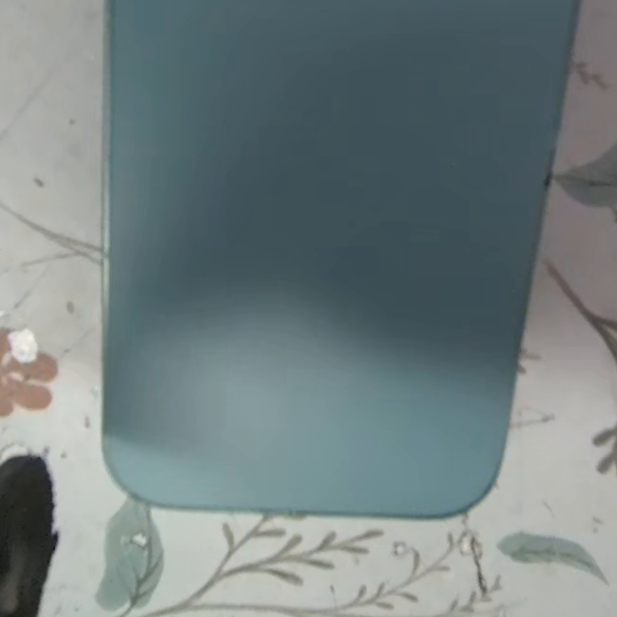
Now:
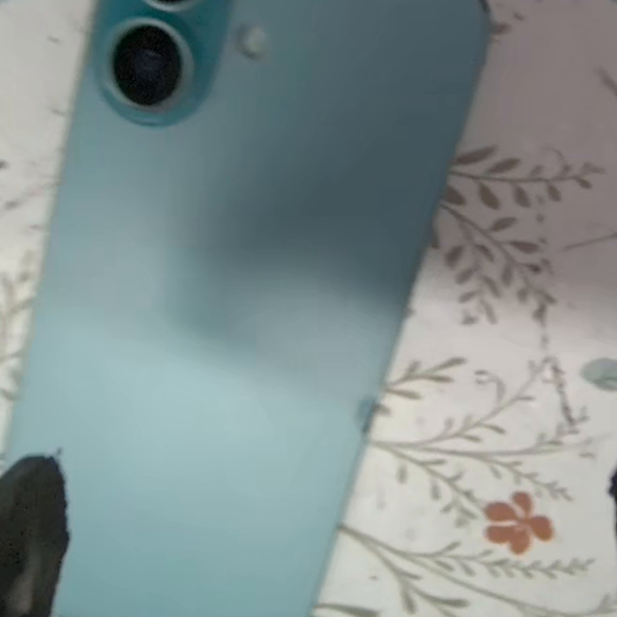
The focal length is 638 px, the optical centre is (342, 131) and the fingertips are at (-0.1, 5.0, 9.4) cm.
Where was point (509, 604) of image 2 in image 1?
out of view
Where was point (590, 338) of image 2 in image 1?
[511, 514]
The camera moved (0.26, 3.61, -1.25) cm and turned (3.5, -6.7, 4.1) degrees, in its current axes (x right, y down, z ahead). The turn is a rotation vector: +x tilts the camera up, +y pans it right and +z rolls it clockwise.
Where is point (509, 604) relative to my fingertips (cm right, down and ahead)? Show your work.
Match in image 1: out of view, so can't triangulate
Estimated depth ≈ 14.1 cm
Right of the camera ≈ 3.7 cm
Down from the camera ≈ 9.8 cm
Offset = (right, down, depth) − fingertips = (3.7, 9.8, 14.1) − (-0.1, 5.0, 9.4) = (3.8, 4.8, 4.7) cm
Between the fingers? no
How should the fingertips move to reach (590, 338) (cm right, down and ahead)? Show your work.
Match in image 1: (511, 514)
Lens distortion: small
With the camera's turn undone = (511, 514) rotated by (-3.5, 6.7, -4.1) degrees = (634, 570)
Disparity in y = 570 − 338 = 232 px
Pixels from centre = 570 − 131 = 439 px
Depth = (focal length × move down − pixels from centre × move ahead) / disparity = (638 × 3.61 − 439 × (-1.25)) / 232 = (2303.18 − (-548.75)) / 232 = 2851.93 / 232 = 12.3 cm
Right of the camera ≈ 4.8 cm
Down from the camera ≈ 3.7 cm
Offset = (right, down, depth) − fingertips = (4.8, 3.7, 12.3) − (-0.1, 5.0, 9.4) = (4.9, -1.3, 2.9) cm
Between the fingers? no
